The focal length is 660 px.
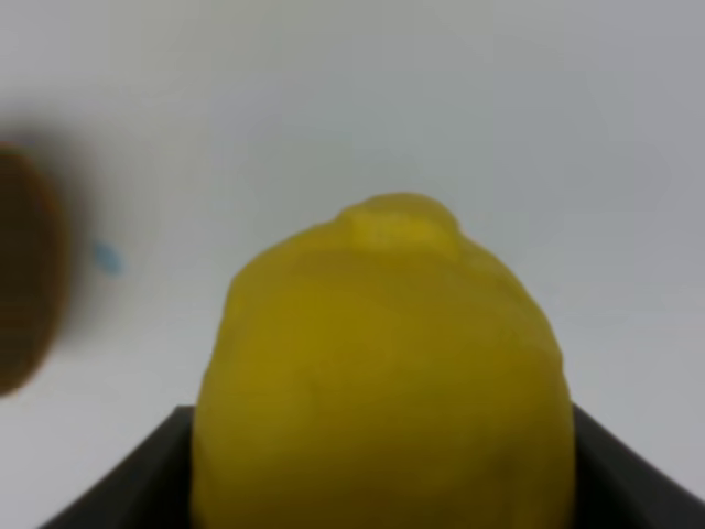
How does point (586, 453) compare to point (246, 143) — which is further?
point (246, 143)

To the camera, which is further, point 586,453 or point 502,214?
point 502,214

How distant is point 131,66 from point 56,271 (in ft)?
0.236

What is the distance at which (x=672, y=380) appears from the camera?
0.259 meters

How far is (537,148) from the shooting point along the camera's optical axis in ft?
0.780

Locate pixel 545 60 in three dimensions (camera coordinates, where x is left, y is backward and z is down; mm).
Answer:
(-67, -232, -73)

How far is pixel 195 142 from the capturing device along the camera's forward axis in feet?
0.746

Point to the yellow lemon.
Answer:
[384,353]

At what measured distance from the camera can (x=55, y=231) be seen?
20.0 cm

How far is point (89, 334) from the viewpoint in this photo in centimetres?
23.7

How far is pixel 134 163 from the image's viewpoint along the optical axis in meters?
0.227

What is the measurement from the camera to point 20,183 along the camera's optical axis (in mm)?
192

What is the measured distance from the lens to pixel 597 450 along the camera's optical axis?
111 millimetres

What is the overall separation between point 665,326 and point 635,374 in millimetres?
21

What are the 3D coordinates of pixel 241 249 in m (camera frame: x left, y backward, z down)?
(0.039, -0.235, -0.007)

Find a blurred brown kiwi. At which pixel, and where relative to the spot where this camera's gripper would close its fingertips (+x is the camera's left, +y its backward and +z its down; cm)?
(23, 285), offset (10.1, -7.9, -2.6)

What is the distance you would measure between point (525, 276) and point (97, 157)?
0.514ft

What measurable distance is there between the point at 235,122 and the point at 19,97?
0.070 m
